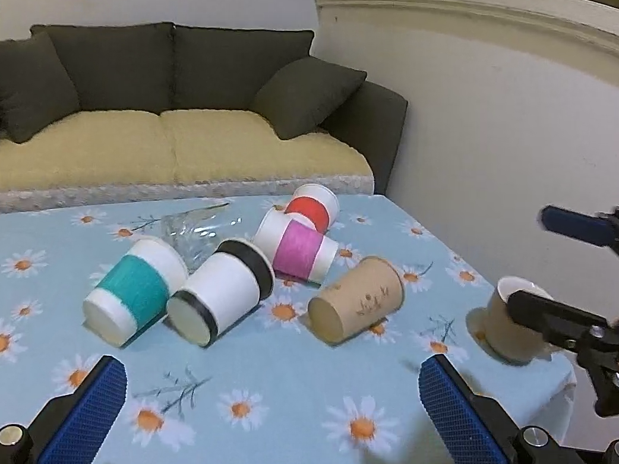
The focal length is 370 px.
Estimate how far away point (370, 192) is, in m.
1.069
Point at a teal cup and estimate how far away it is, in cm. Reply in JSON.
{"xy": [133, 298], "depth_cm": 30.3}
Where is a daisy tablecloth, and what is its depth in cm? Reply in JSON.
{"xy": [213, 430], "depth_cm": 26.2}
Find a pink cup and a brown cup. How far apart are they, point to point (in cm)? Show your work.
Pink cup: pixel (295, 253), depth ≈ 41.6 cm
Brown cup: pixel (358, 298), depth ≈ 34.7 cm
Offset in the image plane ≈ 7.2 cm
Depth offset = 41.6 − 34.7 = 6.9 cm
Distance = √(offset in the image plane² + depth offset²) = √(7.2² + 6.9²) = 10.0 cm
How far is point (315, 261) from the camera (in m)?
0.416
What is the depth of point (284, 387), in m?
0.309
